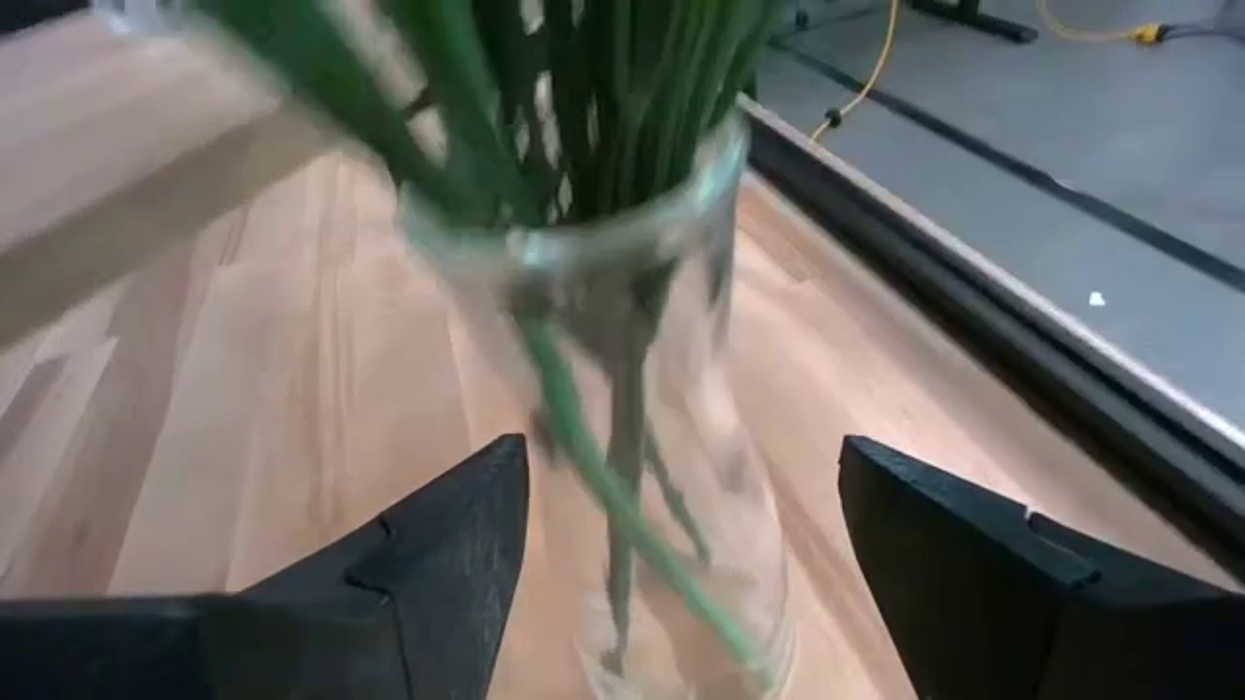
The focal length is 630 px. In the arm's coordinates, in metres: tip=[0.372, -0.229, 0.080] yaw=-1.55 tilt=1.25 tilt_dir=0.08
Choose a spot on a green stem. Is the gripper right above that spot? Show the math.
Green stem: at (703, 605)
Where the gripper would land: (728, 662)
Offset right in the picture ≈ -0.005 m
Offset up in the picture ≈ 0.011 m
Picture right, in the arm's axes = (cos(yaw), sin(yaw)) = (cos(-1.55), sin(-1.55)) = (0.021, -1.000)
Picture up, in the arm's axes = (-sin(yaw), cos(yaw)) = (1.000, 0.021)
Move = offset right × picture right + offset up × picture up = -0.005 × (0.021, -1.000) + 0.011 × (1.000, 0.021) = (0.011, 0.005) m
Target = tip + move = (0.372, -0.229) + (0.011, 0.005) = (0.383, -0.224) m
Distance to move = √(0.011² + 0.005²) = 0.012 m
Lined up (within 0.02 m)? 0.012 < 0.02, so yes
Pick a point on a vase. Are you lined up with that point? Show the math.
Vase: at (594, 300)
Where the gripper would land: (728, 662)
Offset right in the picture ≈ -0.011 m
Offset up in the picture ≈ 0.003 m
Picture right, in the arm's axes = (cos(yaw), sin(yaw)) = (cos(-1.55), sin(-1.55)) = (0.021, -1.000)
Picture up, in the arm's axes = (-sin(yaw), cos(yaw)) = (1.000, 0.021)
Move = offset right × picture right + offset up × picture up = -0.011 × (0.021, -1.000) + 0.003 × (1.000, 0.021) = (0.003, 0.011) m
Target = tip + move = (0.372, -0.229) + (0.003, 0.011) = (0.375, -0.218) m
Distance to move = √(0.003² + 0.011²) = 0.011 m
Lined up (within 0.02 m)? 0.011 < 0.02, so yes
